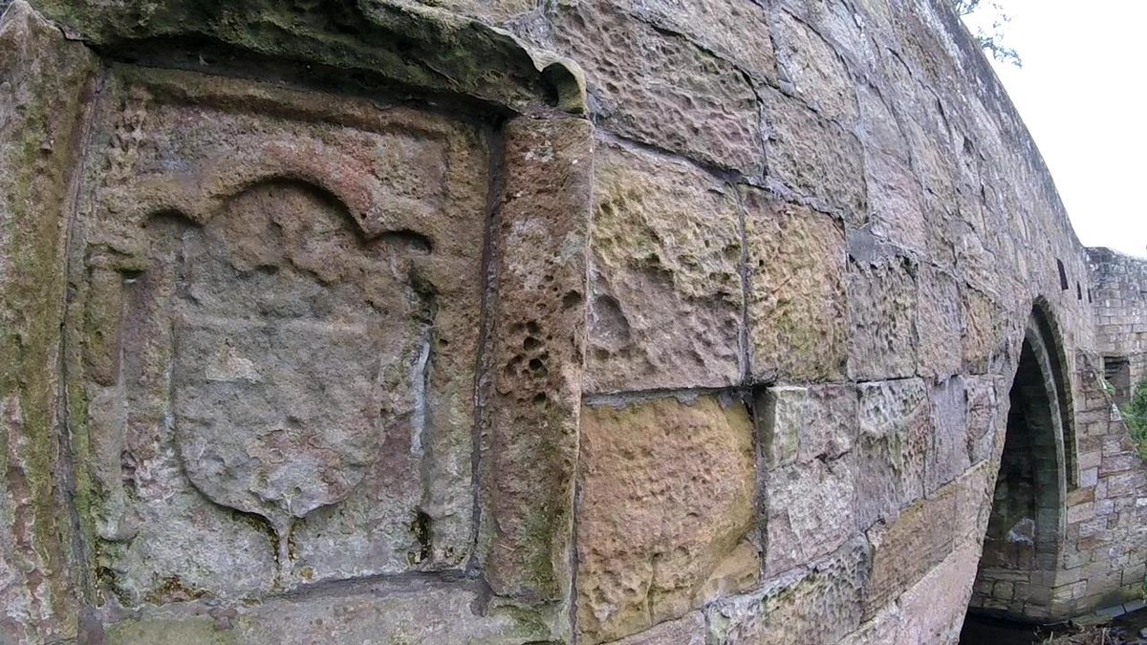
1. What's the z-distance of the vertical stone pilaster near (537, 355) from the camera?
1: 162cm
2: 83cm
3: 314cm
1
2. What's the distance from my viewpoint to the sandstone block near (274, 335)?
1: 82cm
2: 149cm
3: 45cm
2
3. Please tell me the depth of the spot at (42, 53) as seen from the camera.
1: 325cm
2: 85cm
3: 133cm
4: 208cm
3
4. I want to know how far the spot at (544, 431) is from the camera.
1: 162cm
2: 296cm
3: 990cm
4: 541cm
1
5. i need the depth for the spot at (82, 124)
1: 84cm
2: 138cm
2
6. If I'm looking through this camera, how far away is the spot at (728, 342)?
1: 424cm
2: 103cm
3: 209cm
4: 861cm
3
